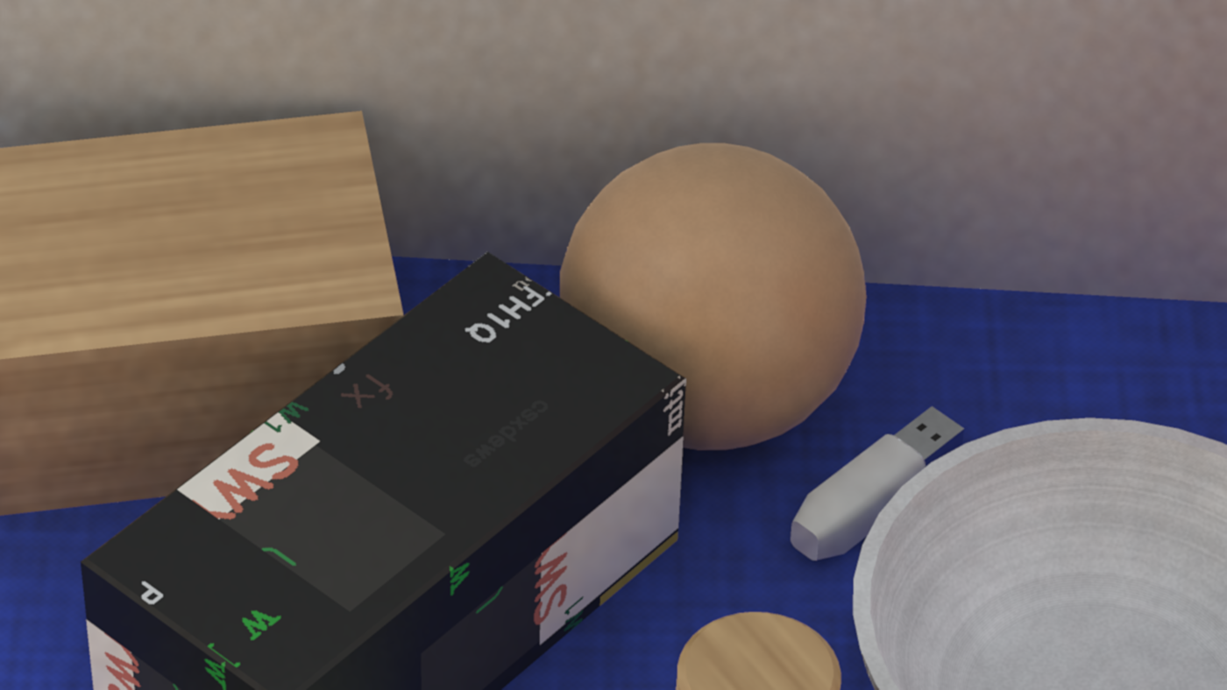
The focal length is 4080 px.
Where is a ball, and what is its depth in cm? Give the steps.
Pixel: (724, 285)
Edge pixels: (629, 168), (822, 402)
Size in pixels = √((822 - 629)² + (402 - 168)²) = 303 px
Physical size ≈ 5.5 cm
Depth = focal length × physical size / size in pixels = 4080 × 5.5 / 303 = 74.1 cm
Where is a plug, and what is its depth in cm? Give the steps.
Pixel: (869, 485)
Edge pixels: (855, 458), (889, 500)
Size in pixels = √((889 - 855)² + (500 - 458)²) = 54 px
Physical size ≈ 1.0 cm
Depth = focal length × physical size / size in pixels = 4080 × 1.0 / 54 = 75.6 cm
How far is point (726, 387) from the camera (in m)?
0.73
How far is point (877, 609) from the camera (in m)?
0.71
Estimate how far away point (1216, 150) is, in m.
0.77
